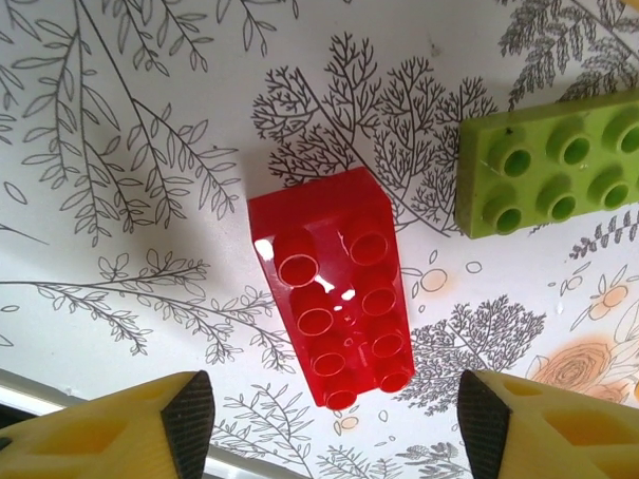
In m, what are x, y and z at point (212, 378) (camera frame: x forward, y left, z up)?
(0.134, 0.035, -0.045)

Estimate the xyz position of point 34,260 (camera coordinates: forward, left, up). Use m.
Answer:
(0.101, 0.069, -0.005)

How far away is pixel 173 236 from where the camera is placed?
0.344ft

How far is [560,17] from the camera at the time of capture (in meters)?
0.095

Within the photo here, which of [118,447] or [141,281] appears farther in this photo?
[141,281]

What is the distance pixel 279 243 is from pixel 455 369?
4.16 inches

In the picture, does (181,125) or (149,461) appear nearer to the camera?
(149,461)

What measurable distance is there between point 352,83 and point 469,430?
81 mm

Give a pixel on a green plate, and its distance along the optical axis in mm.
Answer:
[563,159], 101 mm

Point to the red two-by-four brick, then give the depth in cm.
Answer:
(331, 285), 9.9 cm

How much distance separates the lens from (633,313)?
16.4 cm

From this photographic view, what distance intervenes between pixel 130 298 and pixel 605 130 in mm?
132

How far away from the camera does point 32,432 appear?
66mm

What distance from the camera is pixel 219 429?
0.149 metres

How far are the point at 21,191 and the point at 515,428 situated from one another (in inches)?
4.31

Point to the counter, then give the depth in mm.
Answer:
(125, 196), 97 mm

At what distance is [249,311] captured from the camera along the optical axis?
0.122m

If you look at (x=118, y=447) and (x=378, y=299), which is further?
(x=378, y=299)

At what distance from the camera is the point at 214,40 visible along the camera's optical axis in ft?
0.274

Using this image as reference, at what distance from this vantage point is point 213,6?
8.0 cm
